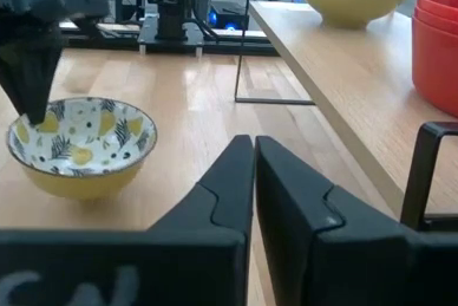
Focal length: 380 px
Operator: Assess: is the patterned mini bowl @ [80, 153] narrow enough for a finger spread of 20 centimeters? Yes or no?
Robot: Yes.
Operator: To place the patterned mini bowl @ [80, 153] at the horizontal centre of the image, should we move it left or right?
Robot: right
